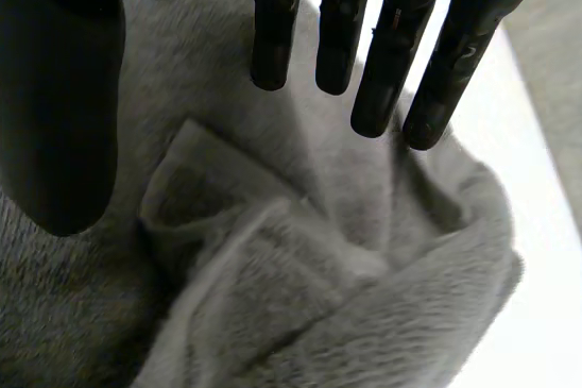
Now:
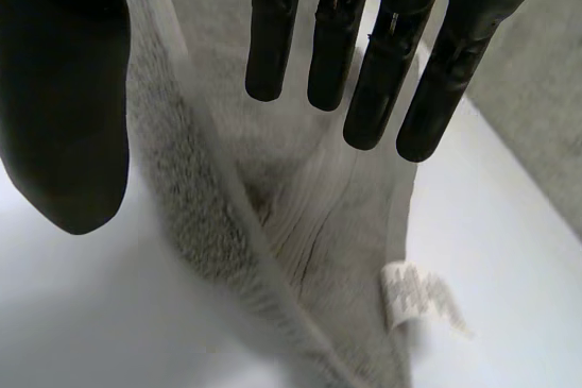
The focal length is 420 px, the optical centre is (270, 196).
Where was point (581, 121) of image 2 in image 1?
out of view
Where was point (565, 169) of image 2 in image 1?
out of view
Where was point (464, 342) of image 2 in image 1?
out of view
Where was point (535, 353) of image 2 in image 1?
out of view
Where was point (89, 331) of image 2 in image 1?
out of view
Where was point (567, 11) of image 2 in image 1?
out of view
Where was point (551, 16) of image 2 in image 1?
out of view
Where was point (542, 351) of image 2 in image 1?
out of view
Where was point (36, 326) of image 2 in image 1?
out of view
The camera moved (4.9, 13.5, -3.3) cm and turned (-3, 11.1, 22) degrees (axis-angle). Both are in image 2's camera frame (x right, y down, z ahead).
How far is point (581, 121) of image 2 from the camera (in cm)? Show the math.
Same point in image 1: out of view, so can't triangulate
Estimated depth ≈ 55.9 cm
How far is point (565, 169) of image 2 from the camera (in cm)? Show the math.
Same point in image 1: out of view, so can't triangulate
Estimated depth ≈ 57.6 cm
